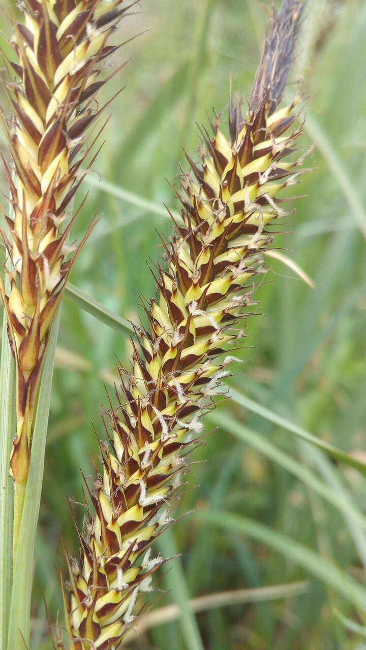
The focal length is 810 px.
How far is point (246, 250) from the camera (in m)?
0.084
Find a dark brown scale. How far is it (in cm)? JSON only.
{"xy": [74, 32], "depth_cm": 7.8}
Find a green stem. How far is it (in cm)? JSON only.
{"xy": [18, 514], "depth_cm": 8.6}
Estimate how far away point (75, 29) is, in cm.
7.8
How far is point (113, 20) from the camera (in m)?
0.080
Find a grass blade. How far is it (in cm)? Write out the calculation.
Pixel: (127, 196)
Opposite edges: (85, 177), (168, 215)
Apparent size = √((168 - 85)² + (215 - 177)²) = 91 px
Real size ≈ 1.5 cm
Distance from the camera = focal length · real size / apparent size = 810 · 1.5 / 91 = 13.4 cm
